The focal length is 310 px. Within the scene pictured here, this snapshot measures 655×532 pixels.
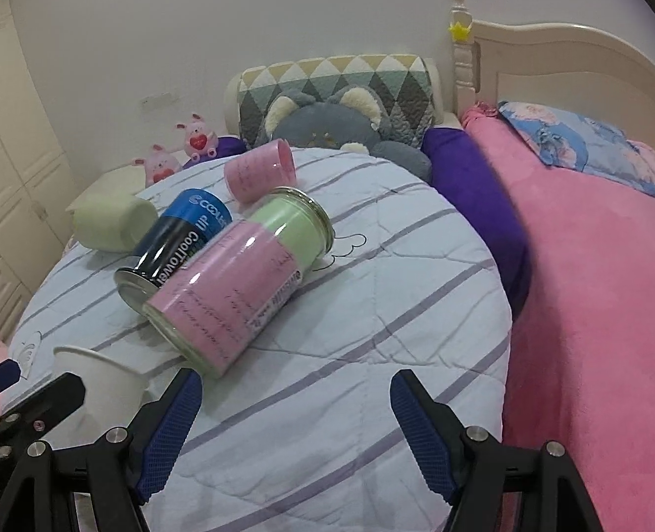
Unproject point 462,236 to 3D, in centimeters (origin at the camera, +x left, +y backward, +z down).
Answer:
(-12.1, -25.5, -2.8)

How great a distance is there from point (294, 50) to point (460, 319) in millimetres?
1151

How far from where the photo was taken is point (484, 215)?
0.529 m

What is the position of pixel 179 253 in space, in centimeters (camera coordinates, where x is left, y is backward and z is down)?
(11.3, -21.6, -1.1)

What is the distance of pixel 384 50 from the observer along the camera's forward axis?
89.2 cm

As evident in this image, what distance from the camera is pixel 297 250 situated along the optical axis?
0.201 metres

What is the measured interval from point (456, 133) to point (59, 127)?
6.954 ft

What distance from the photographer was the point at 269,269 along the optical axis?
18.4cm

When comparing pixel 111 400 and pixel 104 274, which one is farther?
pixel 104 274

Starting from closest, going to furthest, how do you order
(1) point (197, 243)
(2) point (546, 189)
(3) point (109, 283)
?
(1) point (197, 243) → (3) point (109, 283) → (2) point (546, 189)

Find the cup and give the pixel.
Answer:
(102, 384)

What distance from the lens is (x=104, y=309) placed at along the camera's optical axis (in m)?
0.244

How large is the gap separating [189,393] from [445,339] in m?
0.154

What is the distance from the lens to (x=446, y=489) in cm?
6.0

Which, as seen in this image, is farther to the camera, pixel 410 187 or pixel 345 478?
pixel 410 187

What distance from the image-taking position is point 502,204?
0.546 meters

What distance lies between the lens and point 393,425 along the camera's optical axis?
14.7 centimetres

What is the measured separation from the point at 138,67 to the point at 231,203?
1.304 metres
